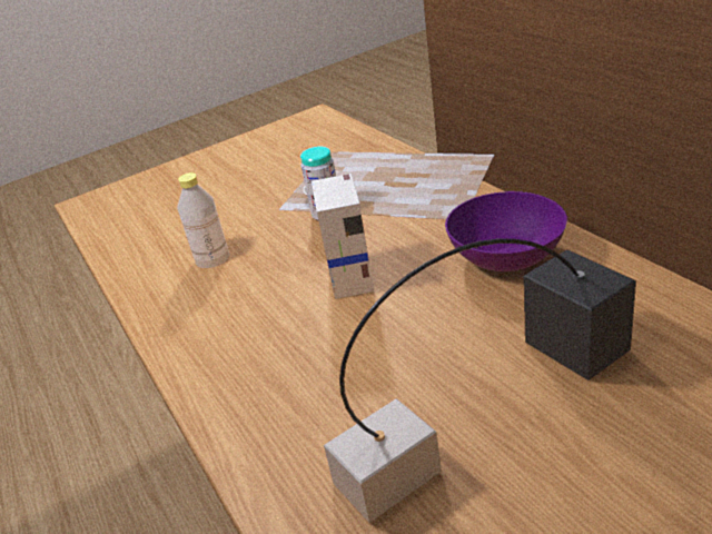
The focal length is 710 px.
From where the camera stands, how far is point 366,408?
0.92 meters

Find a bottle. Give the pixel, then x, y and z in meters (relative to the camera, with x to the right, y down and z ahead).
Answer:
(201, 224), at (-0.265, -0.074, 1.213)

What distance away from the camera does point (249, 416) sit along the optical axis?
93.9 centimetres

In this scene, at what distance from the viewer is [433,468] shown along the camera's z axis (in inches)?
31.80

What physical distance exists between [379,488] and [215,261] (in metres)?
0.62

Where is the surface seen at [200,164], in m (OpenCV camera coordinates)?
(-0.363, -0.241, 1.649)

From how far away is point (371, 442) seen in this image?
78.2 centimetres

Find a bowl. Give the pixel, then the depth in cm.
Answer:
[506,224], 119.9 cm

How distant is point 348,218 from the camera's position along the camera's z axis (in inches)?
41.41

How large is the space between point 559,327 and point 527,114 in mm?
948

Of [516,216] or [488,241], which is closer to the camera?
[488,241]

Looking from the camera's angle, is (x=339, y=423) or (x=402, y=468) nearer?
(x=402, y=468)

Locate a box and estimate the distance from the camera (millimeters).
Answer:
(343, 236), 1067 millimeters

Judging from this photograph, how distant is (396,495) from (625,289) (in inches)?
14.49

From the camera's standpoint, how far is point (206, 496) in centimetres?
170.7

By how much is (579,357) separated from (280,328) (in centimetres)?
43.5

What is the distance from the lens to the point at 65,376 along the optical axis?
217.1 cm

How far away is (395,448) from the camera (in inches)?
30.28

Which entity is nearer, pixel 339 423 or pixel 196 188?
pixel 339 423

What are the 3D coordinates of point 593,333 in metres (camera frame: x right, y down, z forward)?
(0.284, 0.079, 0.865)
